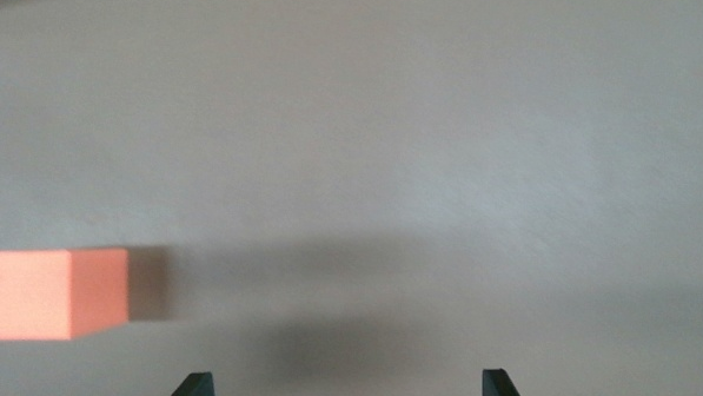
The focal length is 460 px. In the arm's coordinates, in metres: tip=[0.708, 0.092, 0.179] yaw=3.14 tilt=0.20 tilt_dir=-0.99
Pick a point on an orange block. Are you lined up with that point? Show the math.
Orange block: pixel (59, 294)
Going straight down, the gripper lands at: (390, 300)
Error right in the picture ≈ -0.218 m
Error up in the picture ≈ 0.013 m
Picture right, in the arm's axes = (cos(yaw), sin(yaw)) = (cos(3.14), sin(3.14)) = (-1.000, 0.002)
Picture up, in the arm's axes = (-sin(yaw), cos(yaw)) = (-0.002, -1.000)
Move = error right · picture right + error up · picture up = -0.218 · (-1.000, 0.002) + 0.013 · (-0.002, -1.000) = (0.218, -0.013) m
Target = tip + move = (0.708, 0.092) + (0.218, -0.013) = (0.926, 0.079) m
Distance to move = √(0.218² + (-0.013)²) = 0.218 m
Lined up (within 0.02 m)? 0.218 ≥ 0.02, so no
